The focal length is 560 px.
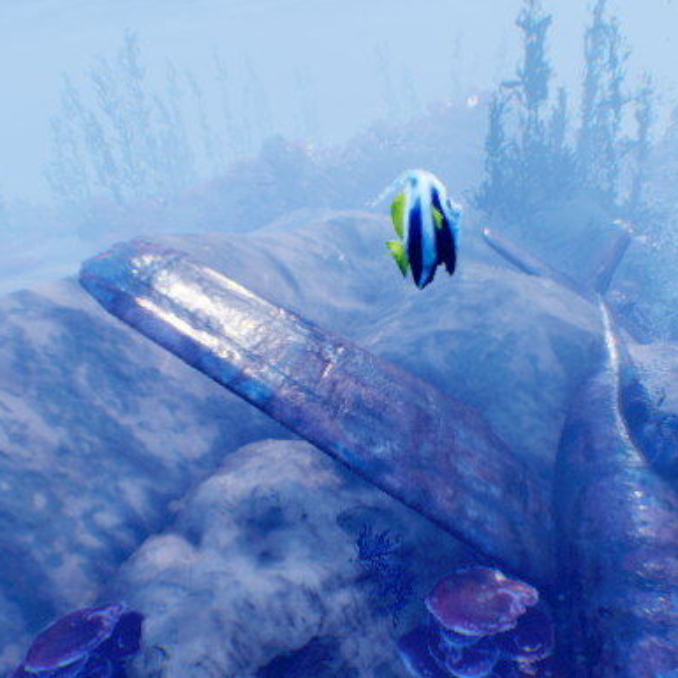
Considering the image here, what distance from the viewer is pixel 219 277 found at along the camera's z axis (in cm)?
706

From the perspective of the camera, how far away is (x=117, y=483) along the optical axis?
22.6ft

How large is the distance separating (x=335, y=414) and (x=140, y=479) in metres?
2.76

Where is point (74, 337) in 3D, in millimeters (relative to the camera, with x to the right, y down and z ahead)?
(-3443, 20, 7700)

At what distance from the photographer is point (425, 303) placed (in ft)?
32.6

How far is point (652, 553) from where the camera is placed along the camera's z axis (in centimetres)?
522

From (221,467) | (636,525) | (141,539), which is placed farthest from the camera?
(221,467)

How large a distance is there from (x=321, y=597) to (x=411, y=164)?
23.4 m

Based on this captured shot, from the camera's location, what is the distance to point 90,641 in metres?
4.87

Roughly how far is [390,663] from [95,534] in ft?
11.8

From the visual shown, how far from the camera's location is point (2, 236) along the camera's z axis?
30.1 m

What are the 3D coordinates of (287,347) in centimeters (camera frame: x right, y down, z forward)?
(-58, 13, 667)

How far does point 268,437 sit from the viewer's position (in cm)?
781

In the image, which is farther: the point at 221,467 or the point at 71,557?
the point at 221,467

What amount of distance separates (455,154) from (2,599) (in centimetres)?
2521

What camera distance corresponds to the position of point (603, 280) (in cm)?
1136

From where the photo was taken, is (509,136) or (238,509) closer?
(238,509)

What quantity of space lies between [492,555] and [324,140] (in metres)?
74.3

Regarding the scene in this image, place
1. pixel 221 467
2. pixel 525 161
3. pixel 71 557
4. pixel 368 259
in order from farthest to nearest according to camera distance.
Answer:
pixel 525 161, pixel 368 259, pixel 221 467, pixel 71 557

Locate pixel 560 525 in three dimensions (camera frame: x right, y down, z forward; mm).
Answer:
(2662, 2245, 6396)

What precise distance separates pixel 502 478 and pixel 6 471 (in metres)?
5.79

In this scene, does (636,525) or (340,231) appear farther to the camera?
(340,231)

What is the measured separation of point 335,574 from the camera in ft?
18.8
